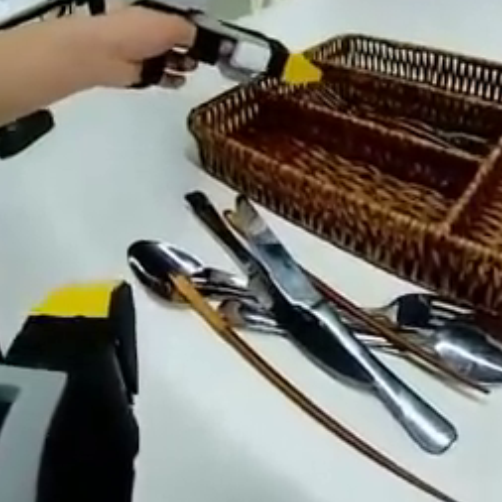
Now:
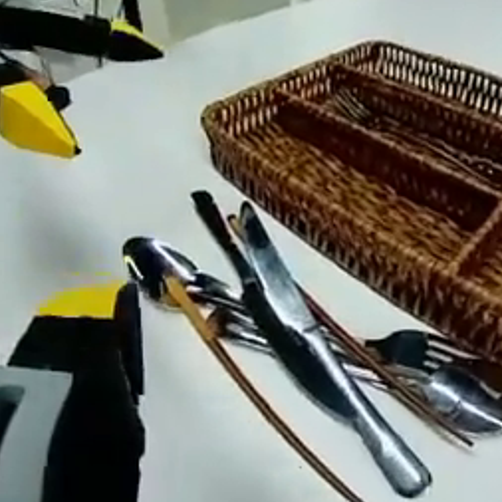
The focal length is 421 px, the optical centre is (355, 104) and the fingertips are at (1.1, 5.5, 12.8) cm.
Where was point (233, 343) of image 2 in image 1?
[246, 329]
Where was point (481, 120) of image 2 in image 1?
[454, 96]
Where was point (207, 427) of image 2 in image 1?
[222, 418]
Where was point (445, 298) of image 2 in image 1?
[441, 259]
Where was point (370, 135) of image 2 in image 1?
[351, 120]
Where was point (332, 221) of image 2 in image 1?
[325, 204]
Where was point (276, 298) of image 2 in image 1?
[282, 281]
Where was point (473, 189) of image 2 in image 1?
[453, 158]
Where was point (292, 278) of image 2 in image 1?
[294, 261]
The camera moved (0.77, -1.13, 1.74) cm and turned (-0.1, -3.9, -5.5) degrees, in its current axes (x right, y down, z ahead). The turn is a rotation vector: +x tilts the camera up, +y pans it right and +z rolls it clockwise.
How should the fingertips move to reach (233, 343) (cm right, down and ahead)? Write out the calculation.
Match in image 1: (246, 329)
Lens distortion: too large to triangulate
Estimated depth ~ 21.3 cm
Right of the camera ~ -7.3 cm
Down from the camera ~ 14.2 cm
Offset = (right, down, depth) - fingertips = (-7.3, 14.2, 21.3) - (1.1, 5.5, 12.8) = (-8.4, 8.7, 8.5) cm
Would the fingertips close on that exact spot? no
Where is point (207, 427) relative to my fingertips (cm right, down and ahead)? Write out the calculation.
Match in image 1: (222, 418)
Lens distortion: too large to triangulate
Estimated depth ~ 15.5 cm
Right of the camera ~ -7.5 cm
Down from the camera ~ 16.3 cm
Offset = (right, down, depth) - fingertips = (-7.5, 16.3, 15.5) - (1.1, 5.5, 12.8) = (-8.6, 10.8, 2.7) cm
Would the fingertips close on that exact spot? no
